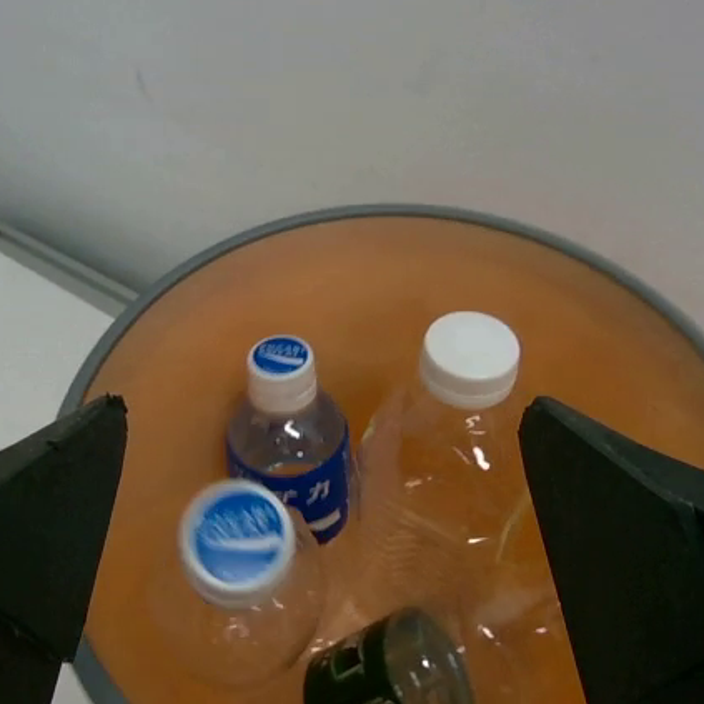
The bin near (x=132, y=350) is positioned to the gripper's left.
The forward distance from the fingertips along the gripper's axis to the bin near (x=132, y=350) is 8 centimetres.
